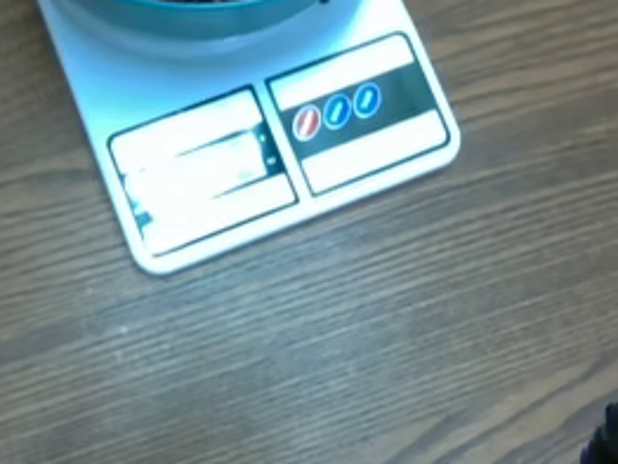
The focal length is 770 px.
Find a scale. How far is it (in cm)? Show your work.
Position in the image: (258, 128)
Edges: (83, 120), (399, 2)
Size in the image = √((399 - 83)² + (120 - 2)²) = 337 px
Physical size ≈ 15.0 cm
Distance = focal length × physical size / size in the image = 770 × 15.0 / 337 = 34.3 cm
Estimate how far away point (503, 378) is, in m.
0.324
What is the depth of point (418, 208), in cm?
34.3
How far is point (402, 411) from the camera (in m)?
0.320
